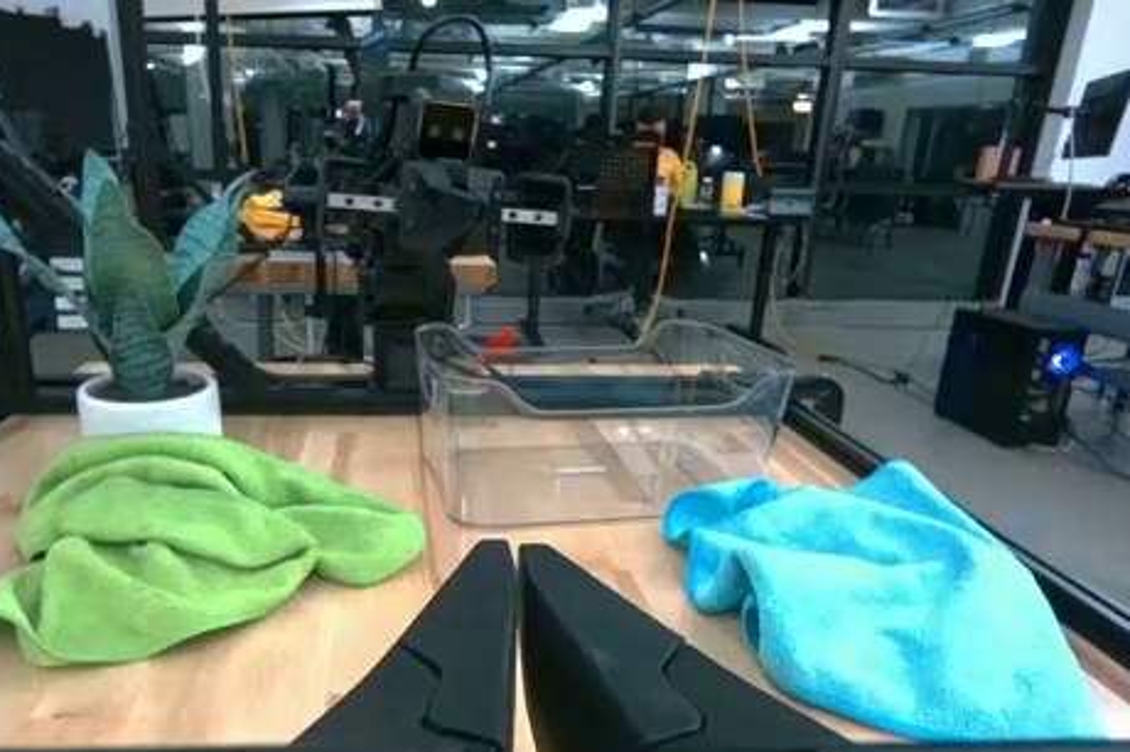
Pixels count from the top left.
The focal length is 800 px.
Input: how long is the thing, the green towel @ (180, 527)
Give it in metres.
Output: Around 0.226m, longest side.
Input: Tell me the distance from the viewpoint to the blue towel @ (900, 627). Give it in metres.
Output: That's 0.405m.
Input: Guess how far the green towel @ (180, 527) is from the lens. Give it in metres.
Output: Roughly 0.437m.
